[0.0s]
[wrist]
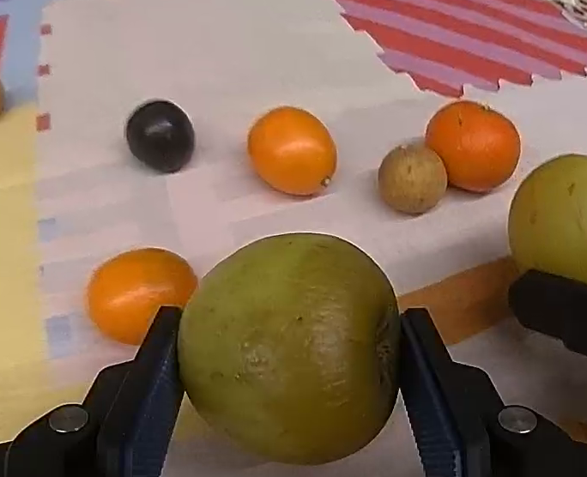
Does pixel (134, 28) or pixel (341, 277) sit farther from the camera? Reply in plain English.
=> Seen from the camera, of pixel (134, 28) and pixel (341, 277) the further one is pixel (134, 28).
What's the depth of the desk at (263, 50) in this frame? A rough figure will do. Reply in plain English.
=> The desk at (263, 50) sits 278 millimetres from the camera.
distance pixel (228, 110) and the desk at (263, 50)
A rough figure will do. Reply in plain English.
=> The estimated distance from the desk at (263, 50) to pixel (228, 110) is 58 millimetres.
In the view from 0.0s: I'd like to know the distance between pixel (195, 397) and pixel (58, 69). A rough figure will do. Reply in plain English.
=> The Euclidean distance from pixel (195, 397) to pixel (58, 69) measures 225 millimetres.
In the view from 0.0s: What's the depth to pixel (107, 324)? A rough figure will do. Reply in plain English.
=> The depth of pixel (107, 324) is 149 millimetres.
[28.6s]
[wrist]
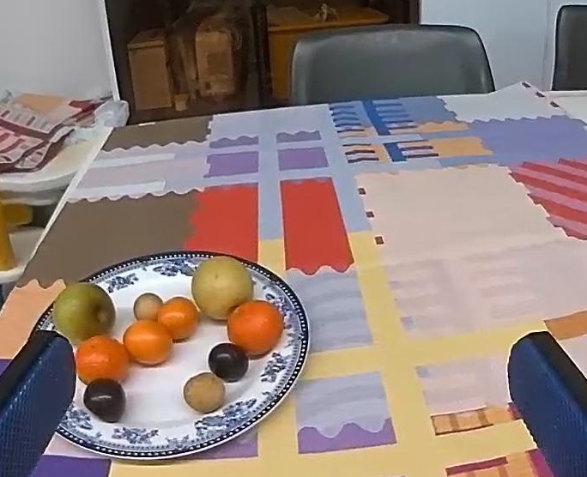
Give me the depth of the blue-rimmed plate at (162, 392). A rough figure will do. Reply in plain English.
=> Measured from the camera, the blue-rimmed plate at (162, 392) is 348 millimetres away.
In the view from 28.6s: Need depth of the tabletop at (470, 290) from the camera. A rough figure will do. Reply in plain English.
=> The tabletop at (470, 290) sits 425 millimetres from the camera.
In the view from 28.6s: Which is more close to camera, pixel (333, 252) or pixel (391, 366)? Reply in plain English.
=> Pixel (333, 252) and pixel (391, 366) differ in depth, and the closer of them is pixel (391, 366).
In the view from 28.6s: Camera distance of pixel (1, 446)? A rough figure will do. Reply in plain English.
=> Seen from the camera, pixel (1, 446) lies at a depth of 77 millimetres.
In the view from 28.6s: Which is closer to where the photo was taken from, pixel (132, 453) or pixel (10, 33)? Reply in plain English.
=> Comparing how far pixel (132, 453) and pixel (10, 33) are from the camera, the nearer is pixel (132, 453).
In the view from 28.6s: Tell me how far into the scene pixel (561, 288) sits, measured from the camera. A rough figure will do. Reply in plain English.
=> The distance between the lens and pixel (561, 288) is 414 millimetres.
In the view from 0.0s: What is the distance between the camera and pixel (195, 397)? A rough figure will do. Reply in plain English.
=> From where the picture was taken, pixel (195, 397) is about 102 millimetres away.
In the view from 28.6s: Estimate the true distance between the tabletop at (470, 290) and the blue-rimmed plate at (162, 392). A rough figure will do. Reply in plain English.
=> A straight line from the tabletop at (470, 290) to the blue-rimmed plate at (162, 392) would be 258 millimetres long.
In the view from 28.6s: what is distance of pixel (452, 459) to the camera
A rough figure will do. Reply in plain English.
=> The distance from the camera to pixel (452, 459) is 293 millimetres.
